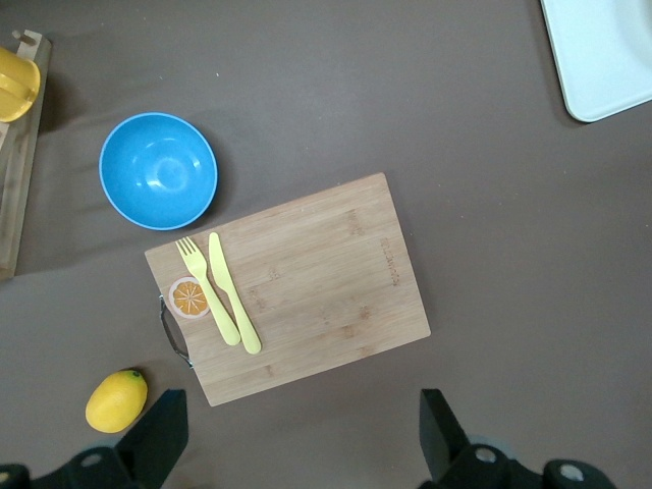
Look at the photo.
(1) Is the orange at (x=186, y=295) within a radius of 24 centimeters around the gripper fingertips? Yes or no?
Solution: no
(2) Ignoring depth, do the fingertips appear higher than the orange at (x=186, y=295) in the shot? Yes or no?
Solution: No.
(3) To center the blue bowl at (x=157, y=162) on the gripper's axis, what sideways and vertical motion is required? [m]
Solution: It's 0.205 meters to the left and 0.141 meters up.
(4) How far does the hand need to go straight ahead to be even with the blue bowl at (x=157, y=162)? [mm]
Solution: The blue bowl at (x=157, y=162): 340 millimeters.
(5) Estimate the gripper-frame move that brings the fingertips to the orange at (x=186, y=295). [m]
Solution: In the gripper's frame, the offset from the fingertips to the orange at (x=186, y=295) is 0.178 meters to the left, 0.031 meters down and 0.355 meters forward.
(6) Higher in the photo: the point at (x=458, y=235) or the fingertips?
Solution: In the photo, the point at (x=458, y=235) appears higher than the fingertips.
